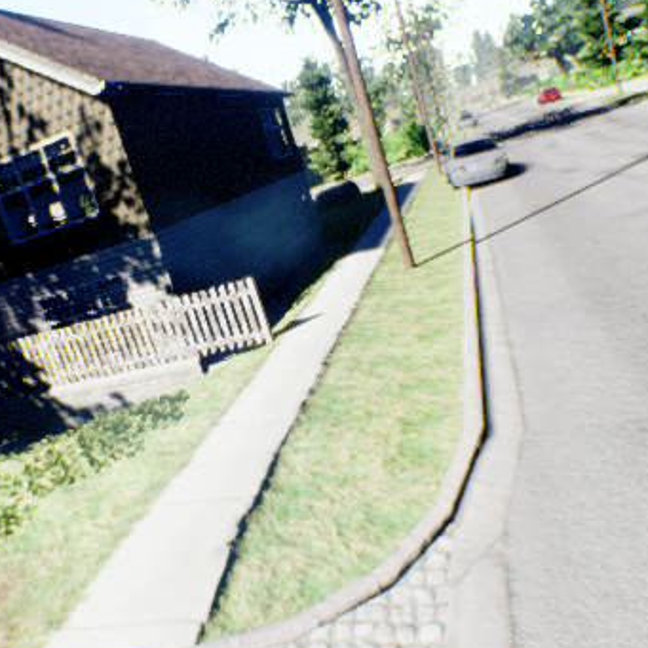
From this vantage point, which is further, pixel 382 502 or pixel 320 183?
pixel 320 183

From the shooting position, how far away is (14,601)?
5.40 meters

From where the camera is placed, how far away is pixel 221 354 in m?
15.4

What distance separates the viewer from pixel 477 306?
10086 mm

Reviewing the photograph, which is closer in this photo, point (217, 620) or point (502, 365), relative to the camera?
point (217, 620)

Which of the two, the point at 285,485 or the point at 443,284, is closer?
the point at 285,485

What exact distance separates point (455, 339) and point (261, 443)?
124 inches

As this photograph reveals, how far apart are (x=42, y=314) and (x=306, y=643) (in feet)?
44.0

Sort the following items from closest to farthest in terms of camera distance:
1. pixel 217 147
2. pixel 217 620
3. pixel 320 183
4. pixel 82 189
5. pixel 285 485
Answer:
1. pixel 217 620
2. pixel 285 485
3. pixel 217 147
4. pixel 82 189
5. pixel 320 183

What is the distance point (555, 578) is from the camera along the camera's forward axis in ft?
13.9

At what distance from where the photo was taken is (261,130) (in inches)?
909

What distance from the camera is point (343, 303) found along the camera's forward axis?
12310 mm

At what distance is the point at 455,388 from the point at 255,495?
258 cm

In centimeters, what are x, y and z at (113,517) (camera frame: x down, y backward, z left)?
(214, -647, 235)

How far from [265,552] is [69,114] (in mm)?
11824

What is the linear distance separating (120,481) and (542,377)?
199 inches

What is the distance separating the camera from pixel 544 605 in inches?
159

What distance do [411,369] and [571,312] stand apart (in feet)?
7.78

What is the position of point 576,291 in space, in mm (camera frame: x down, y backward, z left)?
(-487, -9468, -3507)

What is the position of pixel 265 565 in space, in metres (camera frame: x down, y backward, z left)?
(1.92, -4.89, 0.50)

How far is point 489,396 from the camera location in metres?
7.02

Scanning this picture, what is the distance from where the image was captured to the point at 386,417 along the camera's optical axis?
689cm

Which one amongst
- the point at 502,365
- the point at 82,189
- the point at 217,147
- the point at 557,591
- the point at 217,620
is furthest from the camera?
the point at 82,189
